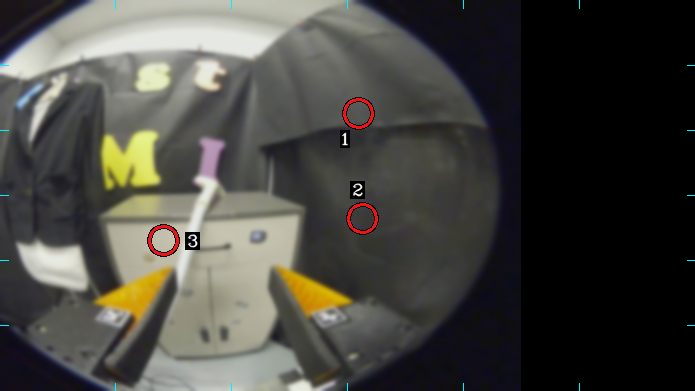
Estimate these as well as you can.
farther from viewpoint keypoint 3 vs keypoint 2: keypoint 2
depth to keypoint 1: 0.49 m
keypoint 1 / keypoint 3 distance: 0.70 m
